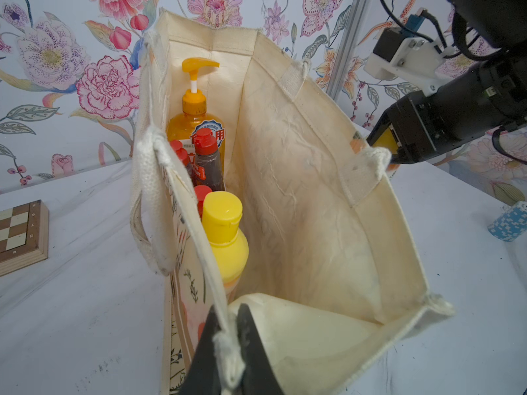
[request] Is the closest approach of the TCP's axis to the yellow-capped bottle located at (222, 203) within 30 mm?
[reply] yes
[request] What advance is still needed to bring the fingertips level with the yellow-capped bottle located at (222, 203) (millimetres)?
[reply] around 68 mm
